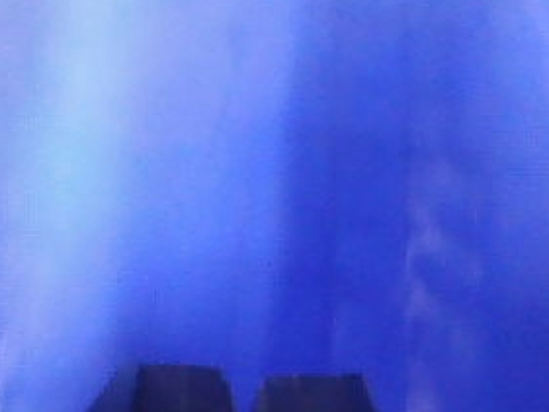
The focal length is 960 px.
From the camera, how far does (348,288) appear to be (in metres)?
0.362

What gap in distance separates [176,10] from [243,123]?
5.8 cm

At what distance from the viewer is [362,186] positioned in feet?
1.255

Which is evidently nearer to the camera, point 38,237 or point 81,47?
point 38,237

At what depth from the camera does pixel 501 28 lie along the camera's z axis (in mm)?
434

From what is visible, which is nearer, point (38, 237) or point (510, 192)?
point (38, 237)

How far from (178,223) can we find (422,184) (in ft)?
0.332

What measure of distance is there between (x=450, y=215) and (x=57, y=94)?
0.528ft

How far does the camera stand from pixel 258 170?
1.230 feet

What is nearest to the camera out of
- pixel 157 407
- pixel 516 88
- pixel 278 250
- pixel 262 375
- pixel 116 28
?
pixel 157 407

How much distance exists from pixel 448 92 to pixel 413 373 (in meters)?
0.126

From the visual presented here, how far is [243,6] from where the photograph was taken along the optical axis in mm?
408

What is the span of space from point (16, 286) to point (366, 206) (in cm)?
13.7

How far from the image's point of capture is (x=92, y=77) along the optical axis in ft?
1.232

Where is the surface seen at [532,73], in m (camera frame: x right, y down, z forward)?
(0.112, -0.058, 0.427)

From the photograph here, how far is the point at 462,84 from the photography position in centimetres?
41.6

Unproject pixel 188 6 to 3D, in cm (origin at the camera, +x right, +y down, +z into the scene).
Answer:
(-3.6, -8.3, 40.1)

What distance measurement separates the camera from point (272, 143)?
38.2 centimetres

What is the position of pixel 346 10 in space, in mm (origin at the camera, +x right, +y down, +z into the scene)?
(31, -84, 420)

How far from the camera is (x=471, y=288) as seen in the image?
0.374 m

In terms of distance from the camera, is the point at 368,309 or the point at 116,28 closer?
the point at 368,309

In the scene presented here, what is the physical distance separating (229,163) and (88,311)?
0.268 ft

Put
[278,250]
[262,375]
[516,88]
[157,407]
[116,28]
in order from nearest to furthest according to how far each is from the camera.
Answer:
[157,407] < [262,375] < [278,250] < [116,28] < [516,88]
